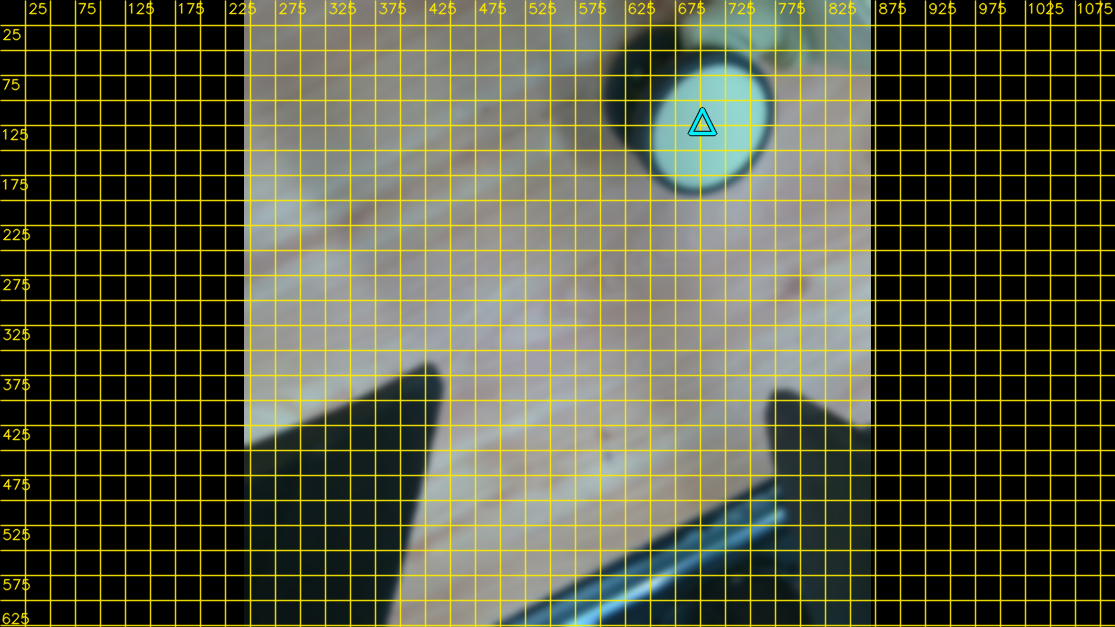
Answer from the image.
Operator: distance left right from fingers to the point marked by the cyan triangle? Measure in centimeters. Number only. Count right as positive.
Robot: 3.4
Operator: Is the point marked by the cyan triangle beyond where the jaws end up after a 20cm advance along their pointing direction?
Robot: no
